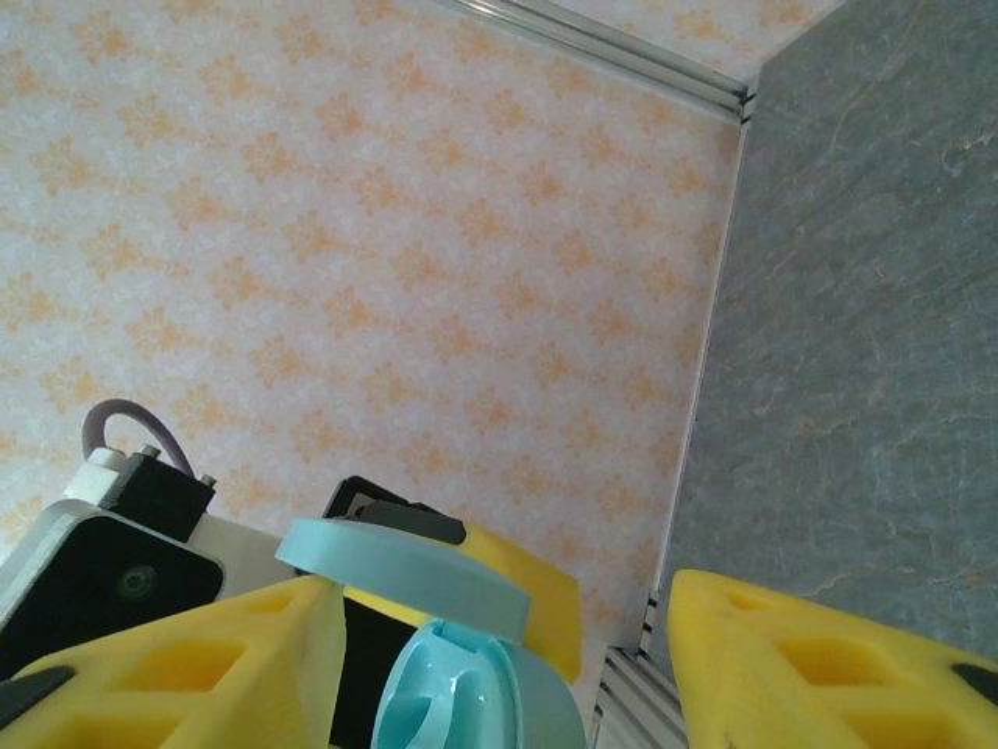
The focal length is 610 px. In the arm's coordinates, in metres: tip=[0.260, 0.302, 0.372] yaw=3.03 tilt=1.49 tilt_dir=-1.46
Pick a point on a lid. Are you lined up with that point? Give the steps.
Lid: at (403, 568)
Going straight down, the gripper lands at: (507, 598)
Error right in the image: about 0.000 m
Error up in the image: about 0.001 m
Image right, in the arm's axes = (cos(yaw), sin(yaw)) = (cos(3.03), sin(3.03)) = (-0.994, 0.111)
Image up, in the arm's axes = (-sin(yaw), cos(yaw)) = (-0.111, -0.994)
Move = error right * image right + error up * image up = 0.000 * (-0.994, 0.111) + 0.001 * (-0.111, -0.994) = (0.000, -0.001) m
Goal = tip + move = (0.260, 0.302) + (0.000, -0.001) = (0.260, 0.301) m
Distance to move = sqrt(0.000^2 + (-0.001)^2) = 0.001 m
Lined up (within 0.02 m)? 0.001 < 0.02, so yes
